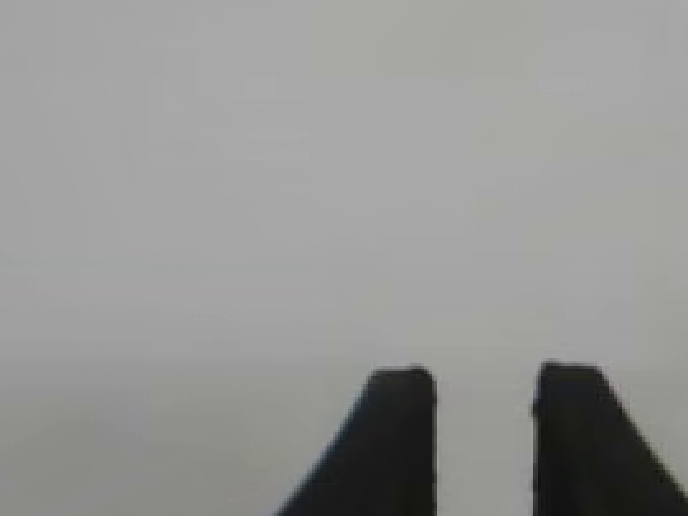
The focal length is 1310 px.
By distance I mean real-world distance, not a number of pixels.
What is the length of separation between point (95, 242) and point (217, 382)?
1.66 inches

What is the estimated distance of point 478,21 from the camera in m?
0.299

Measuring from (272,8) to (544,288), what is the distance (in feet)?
0.342

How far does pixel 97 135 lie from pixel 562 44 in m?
0.103

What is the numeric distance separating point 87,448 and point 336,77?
10.3 centimetres

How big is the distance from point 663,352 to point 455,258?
0.141 feet

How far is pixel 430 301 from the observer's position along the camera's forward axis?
0.241m

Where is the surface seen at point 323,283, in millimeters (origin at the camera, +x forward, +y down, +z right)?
(244, 5, -4)

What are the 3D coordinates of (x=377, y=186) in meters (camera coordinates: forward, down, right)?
(0.262, -0.014, 0.007)

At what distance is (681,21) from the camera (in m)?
0.297

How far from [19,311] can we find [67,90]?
62 mm

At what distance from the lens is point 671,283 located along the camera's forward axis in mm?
241

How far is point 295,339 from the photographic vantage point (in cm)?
23.6

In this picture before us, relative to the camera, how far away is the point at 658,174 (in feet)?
0.857

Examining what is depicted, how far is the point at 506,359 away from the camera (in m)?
0.231

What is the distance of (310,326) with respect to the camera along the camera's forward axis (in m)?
0.237

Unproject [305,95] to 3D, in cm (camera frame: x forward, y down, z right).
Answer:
(28.2, -3.5, -0.8)

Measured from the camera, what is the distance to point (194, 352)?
235mm
